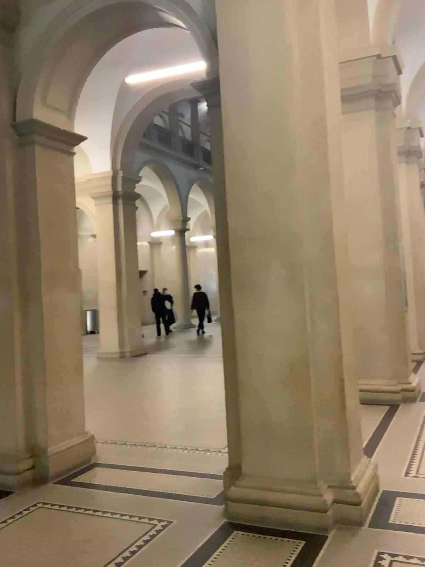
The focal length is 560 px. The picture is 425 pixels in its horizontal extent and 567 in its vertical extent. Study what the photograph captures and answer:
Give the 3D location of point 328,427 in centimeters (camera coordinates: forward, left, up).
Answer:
(395, -80, -99)

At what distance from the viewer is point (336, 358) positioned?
3981 mm

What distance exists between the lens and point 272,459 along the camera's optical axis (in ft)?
12.9

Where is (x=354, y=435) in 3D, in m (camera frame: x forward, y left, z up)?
(4.04, -1.00, -1.07)

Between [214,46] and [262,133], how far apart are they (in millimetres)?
859

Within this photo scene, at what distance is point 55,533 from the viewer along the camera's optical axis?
382 cm

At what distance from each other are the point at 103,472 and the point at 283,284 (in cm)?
239

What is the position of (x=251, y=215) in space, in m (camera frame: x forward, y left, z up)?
(4.00, -0.28, 0.48)

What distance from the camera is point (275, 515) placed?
3821 millimetres

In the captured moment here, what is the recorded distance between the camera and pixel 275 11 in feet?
12.9

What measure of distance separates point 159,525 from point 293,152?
270cm

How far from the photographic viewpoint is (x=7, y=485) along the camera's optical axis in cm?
460

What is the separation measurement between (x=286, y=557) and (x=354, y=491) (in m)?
0.83

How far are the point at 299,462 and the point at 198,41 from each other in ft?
10.5

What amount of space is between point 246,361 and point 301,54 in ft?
7.32

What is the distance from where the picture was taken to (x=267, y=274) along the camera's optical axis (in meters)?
3.96

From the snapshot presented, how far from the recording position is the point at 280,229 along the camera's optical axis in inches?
153

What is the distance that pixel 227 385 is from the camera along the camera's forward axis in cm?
405
